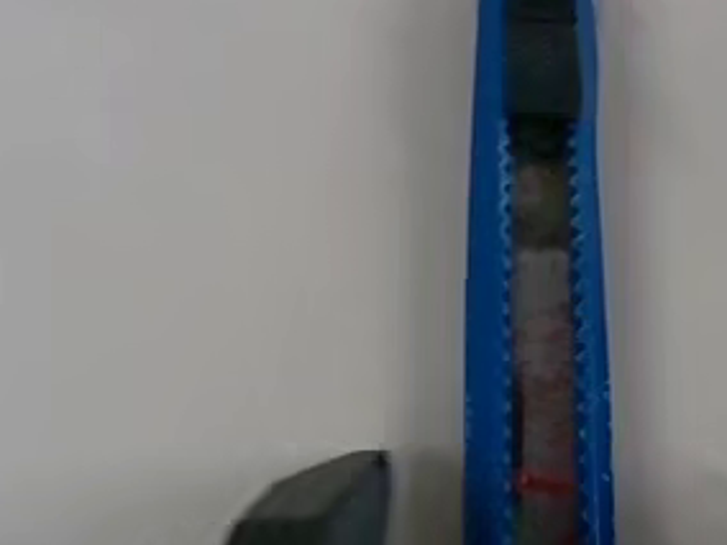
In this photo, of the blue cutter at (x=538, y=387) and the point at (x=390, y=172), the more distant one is the point at (x=390, y=172).
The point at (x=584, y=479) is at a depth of 0.098 m.
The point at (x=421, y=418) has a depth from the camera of 0.108 m.
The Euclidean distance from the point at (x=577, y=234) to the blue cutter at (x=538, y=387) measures 0.020 m.
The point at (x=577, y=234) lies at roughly 0.115 m from the camera.
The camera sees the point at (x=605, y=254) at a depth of 0.119 m.
